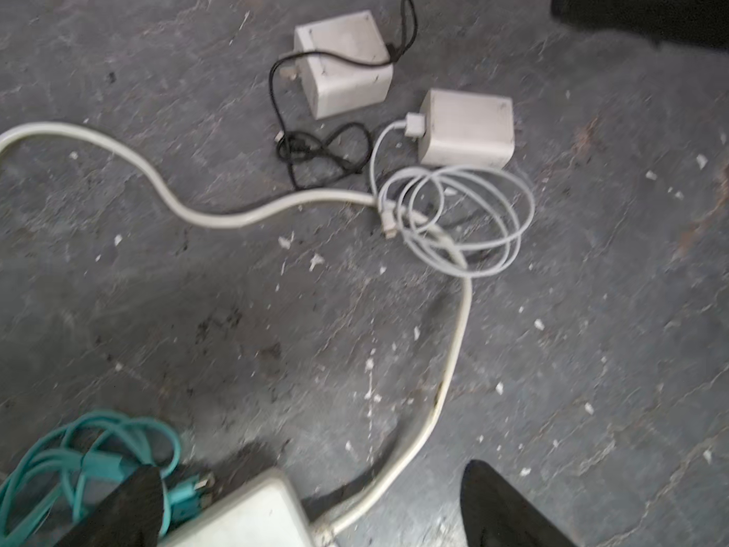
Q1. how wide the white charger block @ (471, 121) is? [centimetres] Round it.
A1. 6

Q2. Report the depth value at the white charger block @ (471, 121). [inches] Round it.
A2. 10

